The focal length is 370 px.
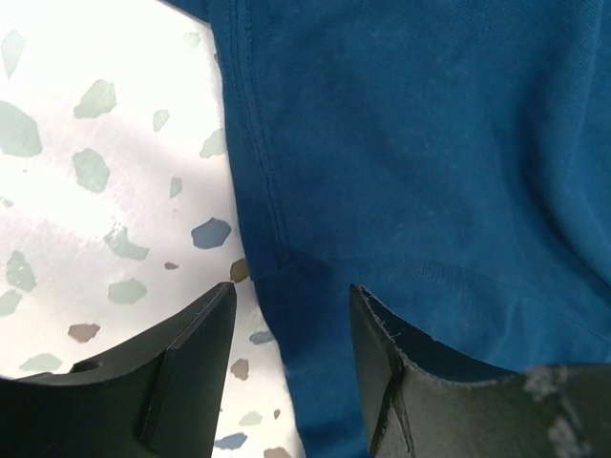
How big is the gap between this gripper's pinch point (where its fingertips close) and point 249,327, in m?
0.032

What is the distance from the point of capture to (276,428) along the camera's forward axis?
18.2 centimetres

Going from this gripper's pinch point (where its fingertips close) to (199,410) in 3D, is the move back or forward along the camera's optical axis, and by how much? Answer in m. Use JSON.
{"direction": "back", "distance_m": 0.049}

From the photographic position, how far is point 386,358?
0.270 feet

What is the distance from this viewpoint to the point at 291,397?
179 mm

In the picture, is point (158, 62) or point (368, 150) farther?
point (368, 150)

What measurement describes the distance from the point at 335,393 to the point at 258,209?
0.321 feet

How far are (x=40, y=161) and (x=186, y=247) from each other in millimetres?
58

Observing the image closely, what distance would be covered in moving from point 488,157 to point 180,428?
0.163m

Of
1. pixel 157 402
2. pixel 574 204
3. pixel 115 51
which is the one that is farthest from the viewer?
pixel 574 204

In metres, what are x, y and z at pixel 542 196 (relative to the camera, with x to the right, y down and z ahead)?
(0.113, -0.018, 0.180)

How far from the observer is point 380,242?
0.169m

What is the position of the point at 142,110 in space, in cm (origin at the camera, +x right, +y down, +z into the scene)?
(-6.1, -4.4, 13.4)

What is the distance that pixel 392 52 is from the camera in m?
0.149

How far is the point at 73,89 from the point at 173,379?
0.352 ft

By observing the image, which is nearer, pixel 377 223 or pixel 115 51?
pixel 115 51

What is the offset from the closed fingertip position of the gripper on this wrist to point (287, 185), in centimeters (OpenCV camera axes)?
(-0.2, -4.3, 0.3)

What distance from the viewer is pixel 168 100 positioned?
5.31 inches

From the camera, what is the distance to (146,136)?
0.136 m

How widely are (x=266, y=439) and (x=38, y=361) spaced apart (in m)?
0.107

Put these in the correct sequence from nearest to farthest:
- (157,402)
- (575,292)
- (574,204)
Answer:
(157,402)
(574,204)
(575,292)

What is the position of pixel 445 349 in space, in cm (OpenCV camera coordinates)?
(3.1, 2.7, 8.5)

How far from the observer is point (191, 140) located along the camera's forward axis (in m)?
0.140

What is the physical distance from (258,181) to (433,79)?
8.5cm

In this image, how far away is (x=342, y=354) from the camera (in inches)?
6.92

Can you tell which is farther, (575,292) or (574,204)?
(575,292)

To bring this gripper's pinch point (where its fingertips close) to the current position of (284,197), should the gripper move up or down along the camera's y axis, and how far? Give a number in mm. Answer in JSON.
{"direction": "up", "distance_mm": 39}
